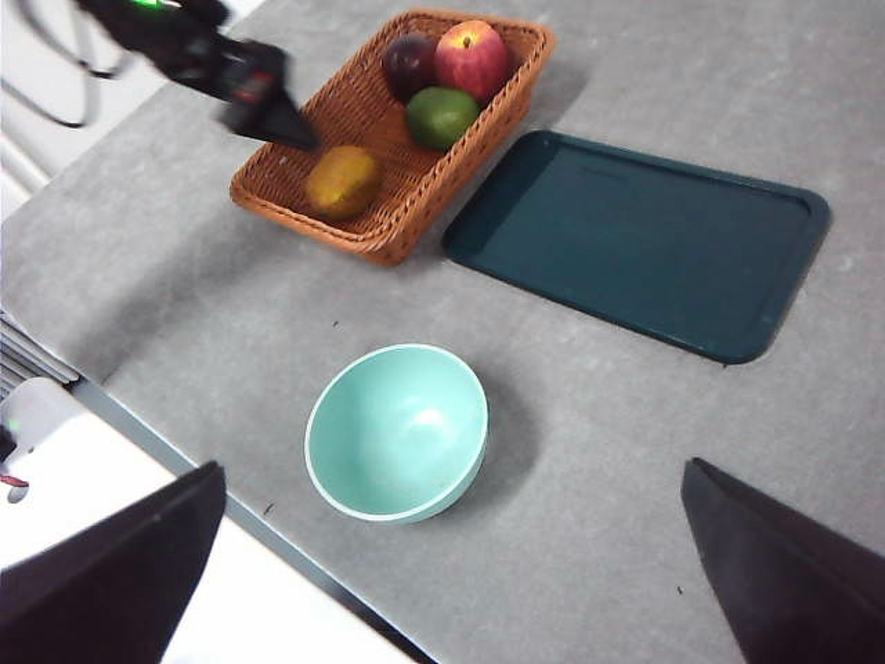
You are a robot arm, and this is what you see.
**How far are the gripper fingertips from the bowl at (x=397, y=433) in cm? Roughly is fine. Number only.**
32

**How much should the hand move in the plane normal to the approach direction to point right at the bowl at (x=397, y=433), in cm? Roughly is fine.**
4 left / 16 down

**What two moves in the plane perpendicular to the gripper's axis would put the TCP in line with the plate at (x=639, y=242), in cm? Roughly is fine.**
14 right / 4 down

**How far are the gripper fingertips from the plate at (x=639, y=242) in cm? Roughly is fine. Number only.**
40

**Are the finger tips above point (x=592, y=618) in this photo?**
yes

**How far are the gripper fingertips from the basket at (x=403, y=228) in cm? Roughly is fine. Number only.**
38

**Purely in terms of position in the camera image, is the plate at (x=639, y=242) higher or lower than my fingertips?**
higher

